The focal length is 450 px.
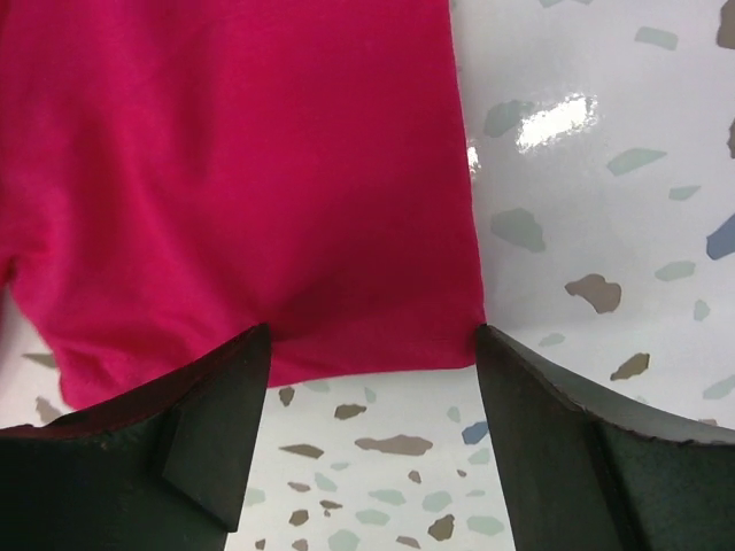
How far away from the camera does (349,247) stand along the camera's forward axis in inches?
5.44

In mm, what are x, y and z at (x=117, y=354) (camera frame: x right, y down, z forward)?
(-87, 24, 150)

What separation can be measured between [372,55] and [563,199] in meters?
0.067

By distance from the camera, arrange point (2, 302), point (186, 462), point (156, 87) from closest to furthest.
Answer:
point (186, 462) < point (156, 87) < point (2, 302)

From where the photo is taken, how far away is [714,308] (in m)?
0.146

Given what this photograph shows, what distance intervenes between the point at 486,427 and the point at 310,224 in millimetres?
106

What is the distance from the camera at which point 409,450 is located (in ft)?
0.610

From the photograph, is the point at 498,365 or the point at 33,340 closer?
the point at 498,365

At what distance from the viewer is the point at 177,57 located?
115mm

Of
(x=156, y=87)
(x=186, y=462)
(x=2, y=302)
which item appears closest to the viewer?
(x=186, y=462)

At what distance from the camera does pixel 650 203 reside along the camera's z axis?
0.130 meters

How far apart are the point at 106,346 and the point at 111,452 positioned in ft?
0.336

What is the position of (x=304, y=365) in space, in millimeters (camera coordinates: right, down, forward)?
(-25, 29, 158)

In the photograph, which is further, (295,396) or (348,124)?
(295,396)

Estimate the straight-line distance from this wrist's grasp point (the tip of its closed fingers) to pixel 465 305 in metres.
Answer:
0.032

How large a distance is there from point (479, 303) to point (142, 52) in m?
0.118

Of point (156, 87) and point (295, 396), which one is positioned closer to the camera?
point (156, 87)

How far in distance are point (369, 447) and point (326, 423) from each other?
0.021 meters

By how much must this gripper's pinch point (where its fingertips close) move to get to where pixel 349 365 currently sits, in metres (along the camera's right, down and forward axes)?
(-0.008, 0.011, 0.009)

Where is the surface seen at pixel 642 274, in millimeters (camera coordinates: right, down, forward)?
(84, -2, 142)

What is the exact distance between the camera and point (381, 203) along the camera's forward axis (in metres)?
0.131

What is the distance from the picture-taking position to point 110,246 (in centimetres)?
13.7

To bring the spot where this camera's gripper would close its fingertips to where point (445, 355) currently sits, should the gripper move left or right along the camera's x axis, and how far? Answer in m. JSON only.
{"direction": "right", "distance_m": 0.025}

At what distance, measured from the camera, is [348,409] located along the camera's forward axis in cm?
17.7

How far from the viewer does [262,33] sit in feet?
0.367

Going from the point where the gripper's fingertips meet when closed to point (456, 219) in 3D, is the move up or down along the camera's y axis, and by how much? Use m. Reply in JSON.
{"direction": "up", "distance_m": 0.036}
